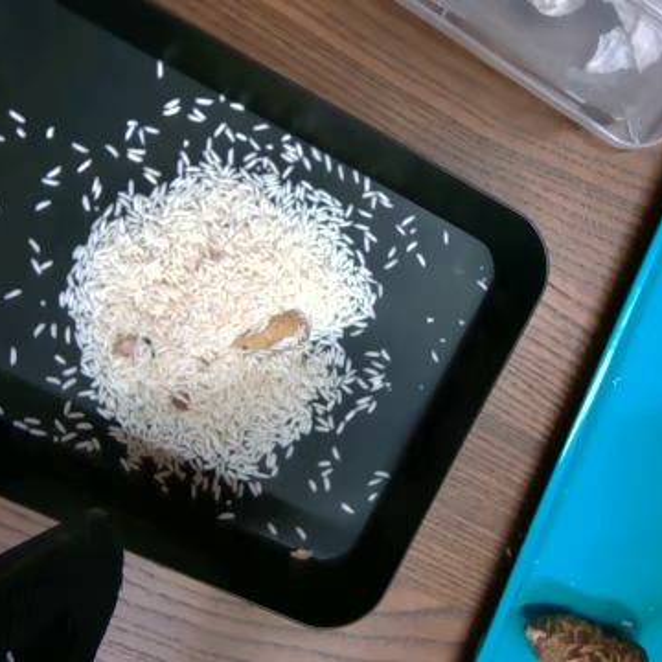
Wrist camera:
Please say which is closer to the gripper's fingertips: the rice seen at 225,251 or the black tray seen at 45,57.
[1] the black tray [2] the rice
Answer:
[2]
Taking the black tray seen at 45,57 as the fixed target, in which direction, right or left, must the small brown scrap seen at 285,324 travel within the frame?
[1] right [2] left
Answer:
[2]
Which direction in the image, down or up, should the small brown scrap be moved toward the black tray seen at 45,57?
[1] up [2] down
Answer:
[1]
